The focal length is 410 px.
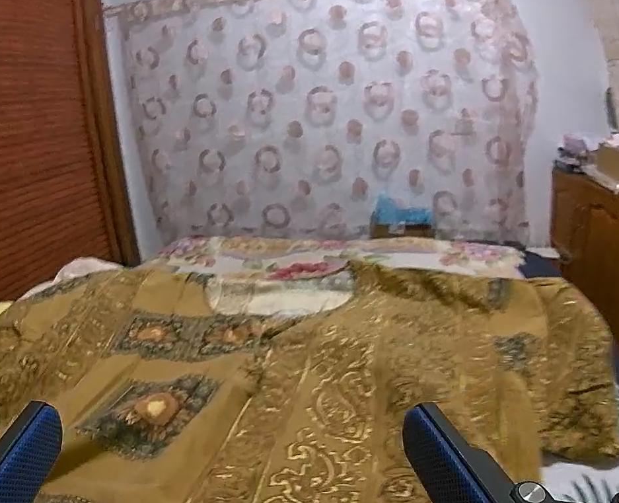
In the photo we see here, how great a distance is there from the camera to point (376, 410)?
288 mm

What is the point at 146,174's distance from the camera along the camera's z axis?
7.454 ft

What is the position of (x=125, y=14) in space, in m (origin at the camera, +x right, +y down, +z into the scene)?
(-1.011, -1.447, 1.967)

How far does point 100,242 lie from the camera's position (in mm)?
1310

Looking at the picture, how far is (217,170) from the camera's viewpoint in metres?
2.202

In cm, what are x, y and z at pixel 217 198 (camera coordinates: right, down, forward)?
(-51.1, -30.0, 224.9)

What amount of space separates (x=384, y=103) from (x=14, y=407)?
2.006 m

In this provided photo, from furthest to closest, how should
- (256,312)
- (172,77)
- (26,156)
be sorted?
1. (172,77)
2. (26,156)
3. (256,312)

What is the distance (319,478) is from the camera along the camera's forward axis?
23.3 centimetres

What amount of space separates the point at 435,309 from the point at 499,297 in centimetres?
7.7

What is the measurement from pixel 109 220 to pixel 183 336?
3.789ft

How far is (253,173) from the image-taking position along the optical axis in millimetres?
2173

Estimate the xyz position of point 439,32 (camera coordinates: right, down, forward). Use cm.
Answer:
(69.4, -109.6, 177.9)

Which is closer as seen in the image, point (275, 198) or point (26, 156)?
point (26, 156)

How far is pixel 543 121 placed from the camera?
1.823 m

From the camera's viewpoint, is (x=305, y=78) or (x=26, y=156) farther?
(x=305, y=78)

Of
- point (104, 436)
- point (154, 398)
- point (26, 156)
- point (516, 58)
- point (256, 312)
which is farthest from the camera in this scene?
point (516, 58)

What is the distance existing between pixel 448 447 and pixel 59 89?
4.650 feet

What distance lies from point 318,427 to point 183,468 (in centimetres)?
10.0

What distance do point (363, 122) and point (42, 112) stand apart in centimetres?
147.9

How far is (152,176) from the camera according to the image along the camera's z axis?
2272 millimetres

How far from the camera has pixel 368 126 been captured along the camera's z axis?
200.6cm

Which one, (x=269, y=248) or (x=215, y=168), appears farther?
(x=215, y=168)
